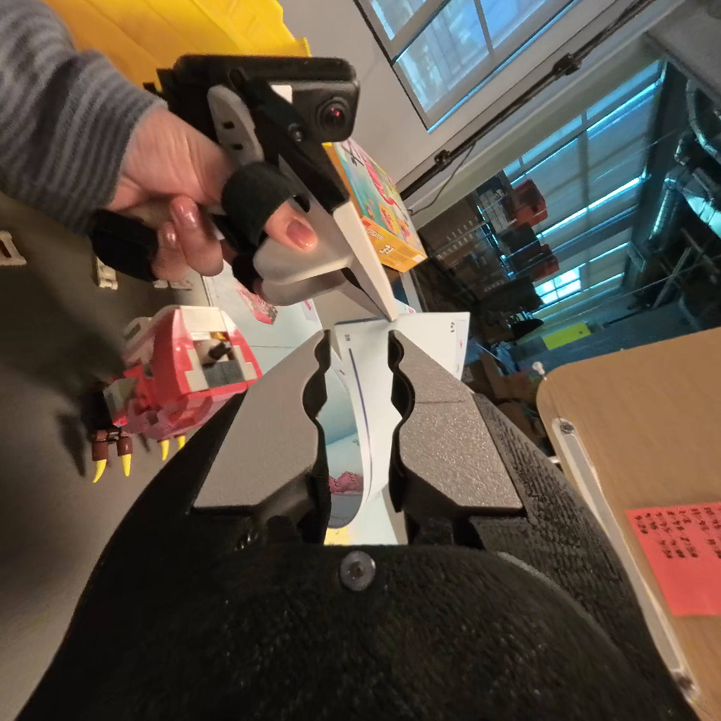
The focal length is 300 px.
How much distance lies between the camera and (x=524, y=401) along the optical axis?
3.473 metres

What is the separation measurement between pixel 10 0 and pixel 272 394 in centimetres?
16.4

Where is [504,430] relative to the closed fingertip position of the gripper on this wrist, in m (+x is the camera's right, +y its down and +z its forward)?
(0.039, 0.032, -0.072)

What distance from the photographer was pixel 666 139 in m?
3.513

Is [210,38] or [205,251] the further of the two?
[210,38]

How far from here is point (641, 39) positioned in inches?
95.29

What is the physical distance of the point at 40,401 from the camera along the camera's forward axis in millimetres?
138

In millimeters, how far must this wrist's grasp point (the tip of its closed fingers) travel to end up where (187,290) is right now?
148

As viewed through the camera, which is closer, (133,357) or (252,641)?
(252,641)

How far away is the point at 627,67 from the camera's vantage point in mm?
2530

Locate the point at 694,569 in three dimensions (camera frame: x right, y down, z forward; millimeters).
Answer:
(277, 174, 252)

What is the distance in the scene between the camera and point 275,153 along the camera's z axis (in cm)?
15.0

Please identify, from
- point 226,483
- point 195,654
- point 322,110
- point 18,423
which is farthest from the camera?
point 322,110

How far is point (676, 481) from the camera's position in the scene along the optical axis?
0.279 metres

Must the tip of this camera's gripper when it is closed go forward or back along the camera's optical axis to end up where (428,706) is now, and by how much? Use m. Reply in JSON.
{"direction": "back", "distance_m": 0.116}

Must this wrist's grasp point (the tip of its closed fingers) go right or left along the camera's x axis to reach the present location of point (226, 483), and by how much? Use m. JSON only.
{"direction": "left", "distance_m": 0.030}

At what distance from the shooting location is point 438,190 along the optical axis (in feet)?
10.802

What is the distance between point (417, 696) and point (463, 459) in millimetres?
44

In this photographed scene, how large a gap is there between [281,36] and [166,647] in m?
0.518

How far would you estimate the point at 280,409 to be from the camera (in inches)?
3.51

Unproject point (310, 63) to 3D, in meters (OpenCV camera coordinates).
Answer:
(-0.031, -0.186, 0.189)

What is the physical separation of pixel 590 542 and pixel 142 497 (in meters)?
0.091

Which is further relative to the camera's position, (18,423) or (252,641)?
(18,423)

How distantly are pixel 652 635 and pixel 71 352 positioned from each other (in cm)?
43.8

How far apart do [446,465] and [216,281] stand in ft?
0.780

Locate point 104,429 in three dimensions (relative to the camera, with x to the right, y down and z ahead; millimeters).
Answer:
(-119, 32, 141)

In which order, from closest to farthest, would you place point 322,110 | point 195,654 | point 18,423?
1. point 195,654
2. point 18,423
3. point 322,110
